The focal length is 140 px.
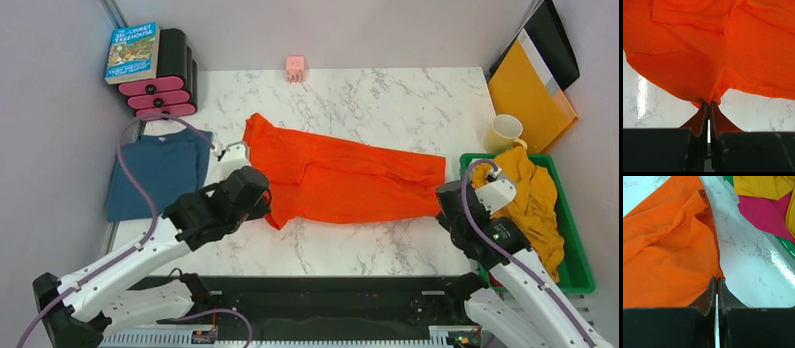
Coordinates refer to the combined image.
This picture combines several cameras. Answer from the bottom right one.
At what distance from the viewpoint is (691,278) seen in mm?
275

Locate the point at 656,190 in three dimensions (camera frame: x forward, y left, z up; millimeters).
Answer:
(306, 111, 152)

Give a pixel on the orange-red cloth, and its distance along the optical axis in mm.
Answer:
(659, 258), 307 mm

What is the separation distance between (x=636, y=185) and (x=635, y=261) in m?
0.181

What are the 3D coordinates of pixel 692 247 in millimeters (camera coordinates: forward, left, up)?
(284, 32, 29)

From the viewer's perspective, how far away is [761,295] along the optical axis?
9.95 inches

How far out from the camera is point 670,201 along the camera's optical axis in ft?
0.955

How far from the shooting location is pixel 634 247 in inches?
12.59

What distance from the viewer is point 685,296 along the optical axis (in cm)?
28.8

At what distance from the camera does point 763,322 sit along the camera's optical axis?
0.030 meters

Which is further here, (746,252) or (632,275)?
(632,275)

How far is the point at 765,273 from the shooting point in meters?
0.248

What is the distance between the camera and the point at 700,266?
0.269 metres

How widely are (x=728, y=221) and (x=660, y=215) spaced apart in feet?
0.488

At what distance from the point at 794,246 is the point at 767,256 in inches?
2.79

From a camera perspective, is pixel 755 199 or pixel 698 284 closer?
pixel 755 199

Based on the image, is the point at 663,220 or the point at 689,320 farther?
the point at 663,220

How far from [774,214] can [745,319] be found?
177 millimetres
